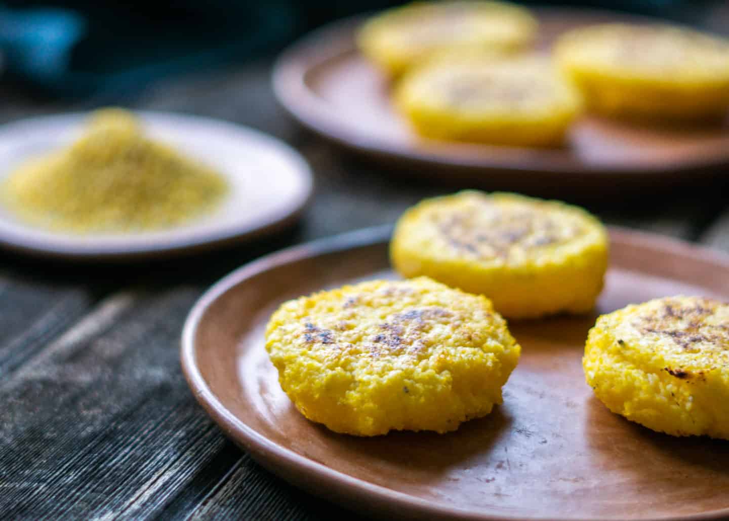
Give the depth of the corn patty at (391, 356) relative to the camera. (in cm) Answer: 35.5cm.
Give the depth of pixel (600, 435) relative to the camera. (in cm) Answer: 35.6cm.
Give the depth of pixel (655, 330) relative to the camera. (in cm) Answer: 36.5cm.
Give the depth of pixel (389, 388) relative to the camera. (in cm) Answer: 34.5cm.
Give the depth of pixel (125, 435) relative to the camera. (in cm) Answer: 37.6cm.
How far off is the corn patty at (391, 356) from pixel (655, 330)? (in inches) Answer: About 3.2in, straight-line.
